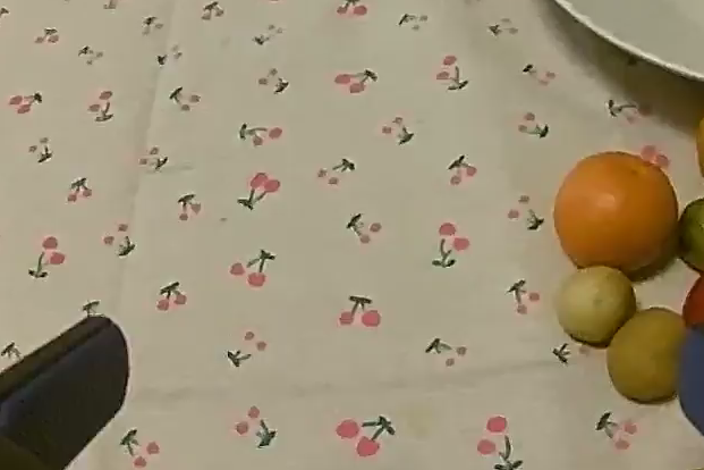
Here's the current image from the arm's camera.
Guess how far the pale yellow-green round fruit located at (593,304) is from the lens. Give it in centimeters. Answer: Looks like 25.5 centimeters.
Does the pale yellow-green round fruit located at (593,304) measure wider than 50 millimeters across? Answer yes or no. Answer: no
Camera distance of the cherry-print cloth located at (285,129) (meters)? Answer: Roughly 0.341 meters.
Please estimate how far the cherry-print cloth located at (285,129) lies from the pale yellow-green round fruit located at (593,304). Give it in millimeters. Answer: Around 148 millimeters, point to point.
